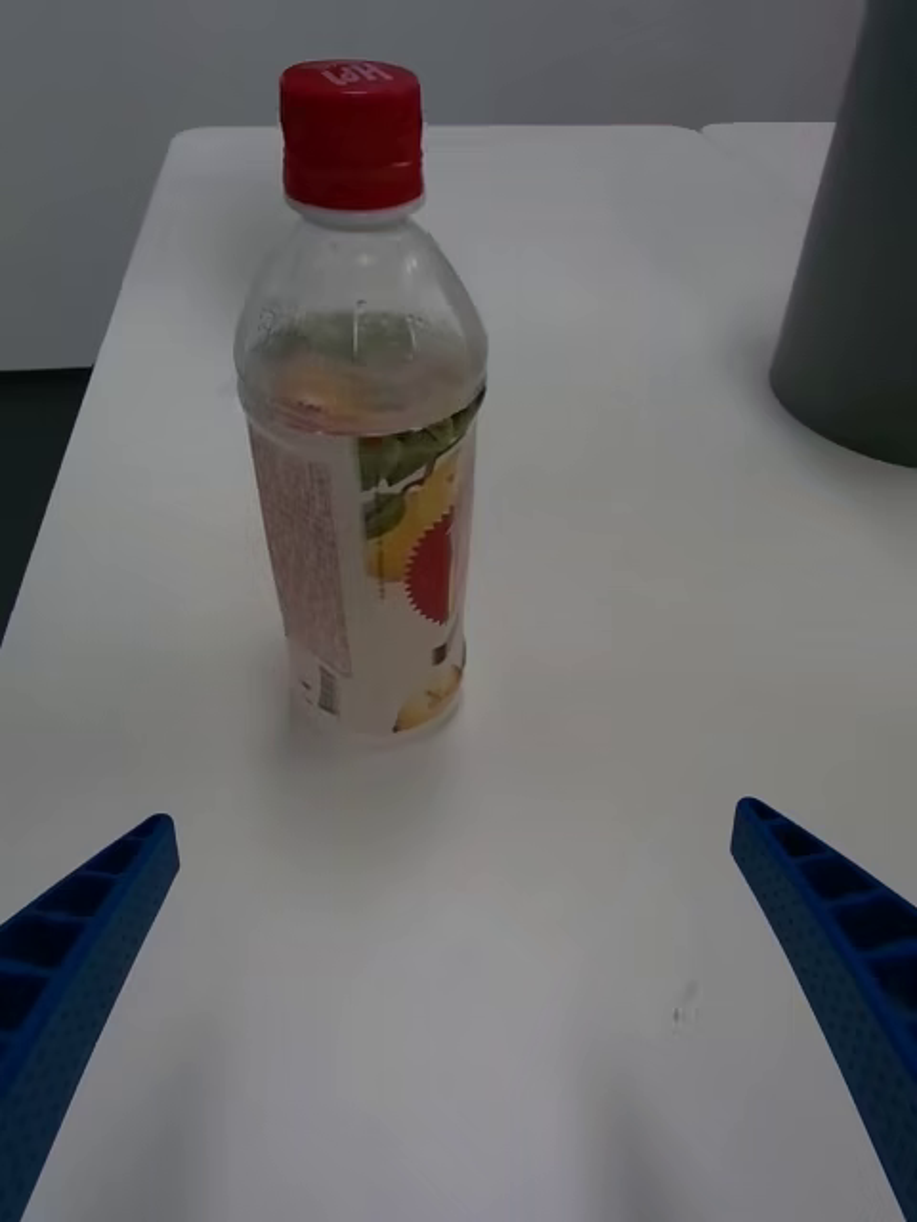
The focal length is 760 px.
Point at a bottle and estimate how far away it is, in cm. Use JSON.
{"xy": [362, 379], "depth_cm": 17.8}
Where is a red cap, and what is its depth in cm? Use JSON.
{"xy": [339, 134], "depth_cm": 15.1}
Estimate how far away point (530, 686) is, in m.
0.310
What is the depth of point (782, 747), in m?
0.294
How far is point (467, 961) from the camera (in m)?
0.234
